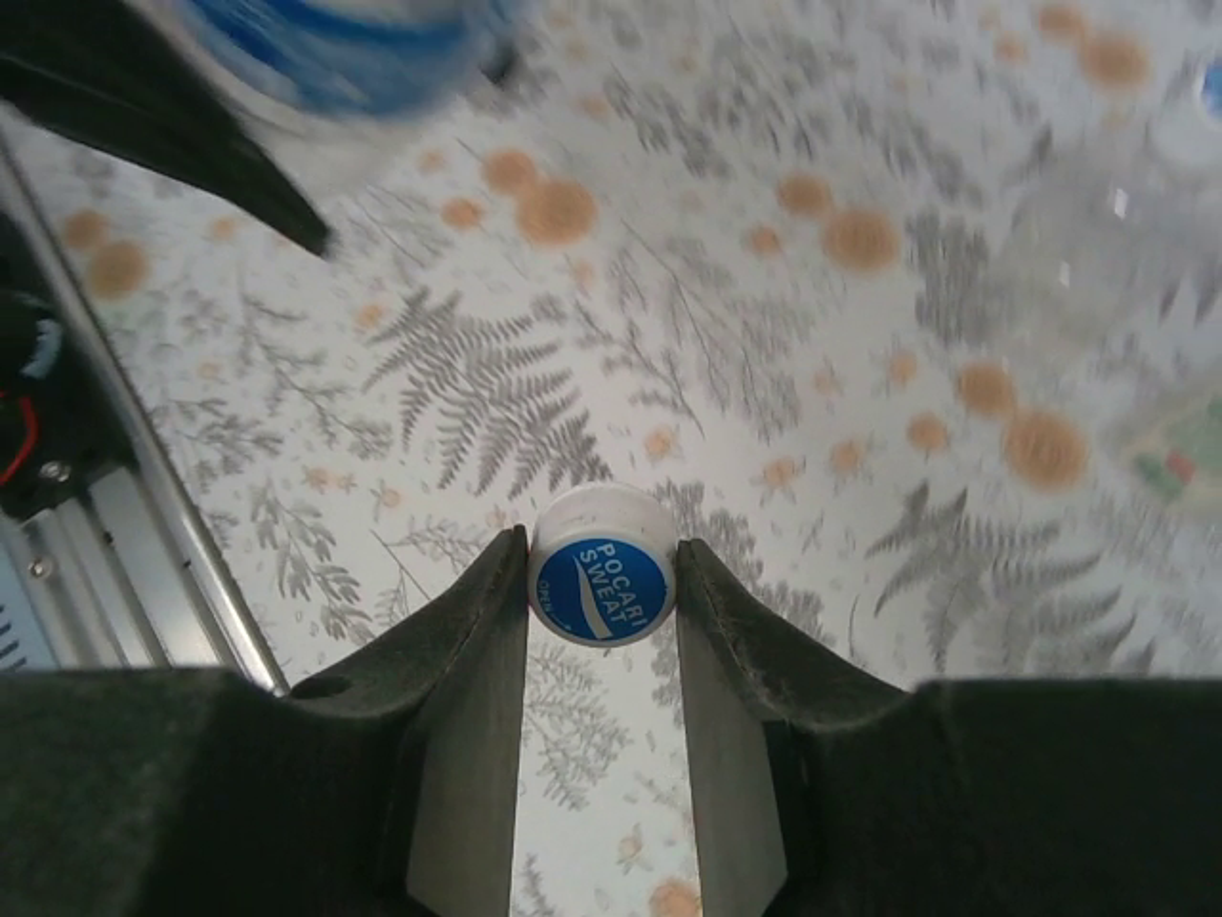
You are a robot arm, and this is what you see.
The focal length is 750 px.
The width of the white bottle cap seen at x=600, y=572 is 1.0 inches.
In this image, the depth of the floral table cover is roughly 16.5 inches.
